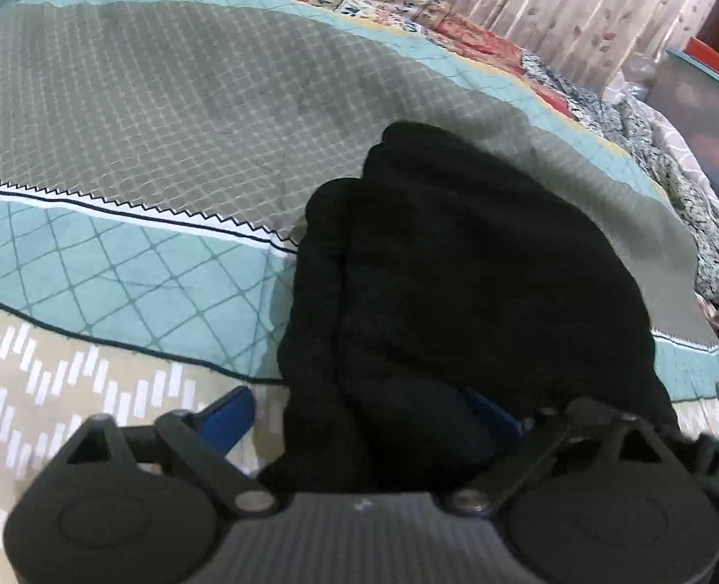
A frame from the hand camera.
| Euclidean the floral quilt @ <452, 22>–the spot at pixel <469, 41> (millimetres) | 55 |
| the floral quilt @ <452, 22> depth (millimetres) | 587 |
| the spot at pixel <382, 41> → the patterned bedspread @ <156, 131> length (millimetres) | 218 |
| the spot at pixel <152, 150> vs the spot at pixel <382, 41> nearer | spot at pixel <152, 150> |
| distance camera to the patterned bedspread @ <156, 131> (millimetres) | 221 |
